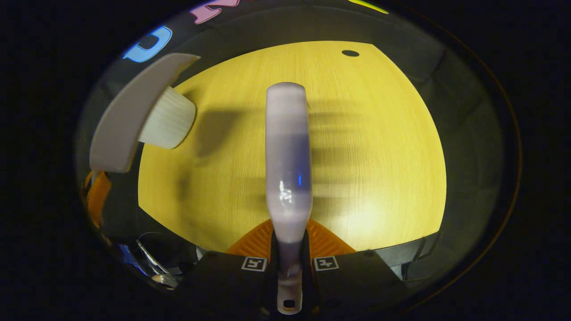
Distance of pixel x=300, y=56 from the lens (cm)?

32.9 cm

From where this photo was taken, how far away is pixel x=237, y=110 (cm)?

33.4 cm

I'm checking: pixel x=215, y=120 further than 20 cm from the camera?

Yes

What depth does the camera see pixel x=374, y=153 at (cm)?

23.6 cm

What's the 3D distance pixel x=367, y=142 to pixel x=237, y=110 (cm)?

32.2 cm

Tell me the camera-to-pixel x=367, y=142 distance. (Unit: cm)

24.2 cm

